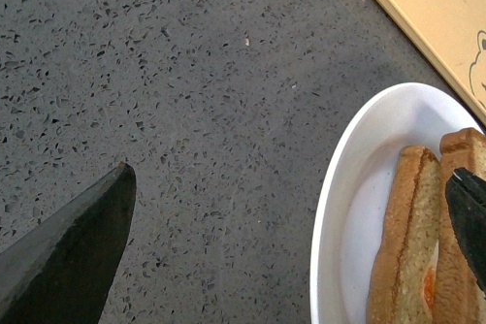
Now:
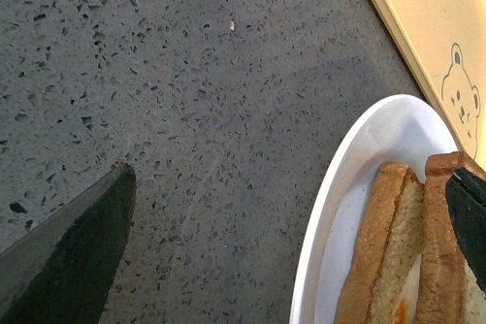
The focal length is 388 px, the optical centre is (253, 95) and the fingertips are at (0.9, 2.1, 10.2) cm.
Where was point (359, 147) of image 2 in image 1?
[367, 132]
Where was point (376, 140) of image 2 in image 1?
[387, 125]
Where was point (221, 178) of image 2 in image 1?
[250, 166]
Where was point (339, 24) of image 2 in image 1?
[348, 28]
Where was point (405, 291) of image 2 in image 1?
[432, 260]
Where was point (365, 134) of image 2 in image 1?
[371, 120]
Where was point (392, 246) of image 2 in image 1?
[416, 220]
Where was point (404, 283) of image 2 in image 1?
[431, 254]
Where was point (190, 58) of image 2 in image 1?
[214, 71]
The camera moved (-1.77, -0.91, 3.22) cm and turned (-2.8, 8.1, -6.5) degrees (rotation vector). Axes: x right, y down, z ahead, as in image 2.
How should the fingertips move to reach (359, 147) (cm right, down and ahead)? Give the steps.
Same point in image 1: (367, 132)
Lens distortion: small
Corrected for the turn = (367, 132) rotated by (2.8, -8.1, 6.5) degrees = (306, 121)
Disparity in x = 306 - 359 = -53 px
Pixels from centre = 306 - 253 = 53 px
Depth = (focal length * move right - pixels from centre * move ahead) / disparity = (388 * (-1.77) - 53 * 3.22) / (-53) = (-686.76 - 170.66) / (-53) = -857.42 / (-53) = 16.2 cm
Right of the camera = (x - centre x) * depth / focal length = (359 - 253) * 16.2 / 388 = 4.4 cm
Down from the camera = (y - centre y) * depth / focal length = (147 - 95) * 16.2 / 388 = 2.2 cm
From the fingertips = (right, down, depth) - fingertips = (4.4, 2.2, 16.2) - (0.9, 2.1, 10.2) = (3.5, 0.1, 6.0) cm
Between the fingers? no
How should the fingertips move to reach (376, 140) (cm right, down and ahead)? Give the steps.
Same point in image 1: (387, 125)
Lens distortion: small
Corrected for the turn = (387, 125) rotated by (2.8, -8.1, 6.5) degrees = (325, 117)
Disparity in x = 325 - 376 = -51 px
Pixels from centre = 325 - 253 = 72 px
Depth = (focal length * move right - pixels from centre * move ahead) / disparity = (388 * (-1.77) - 72 * 3.22) / (-51) = (-686.76 - 231.84) / (-51) = -918.6 / (-51) = 18.0 cm
Right of the camera = (x - centre x) * depth / focal length = (376 - 253) * 18.0 / 388 = 5.7 cm
Down from the camera = (y - centre y) * depth / focal length = (140 - 95) * 18.0 / 388 = 2.1 cm
From the fingertips = (right, down, depth) - fingertips = (5.7, 2.1, 18.0) - (0.9, 2.1, 10.2) = (4.8, 0.0, 7.8) cm
Between the fingers? no
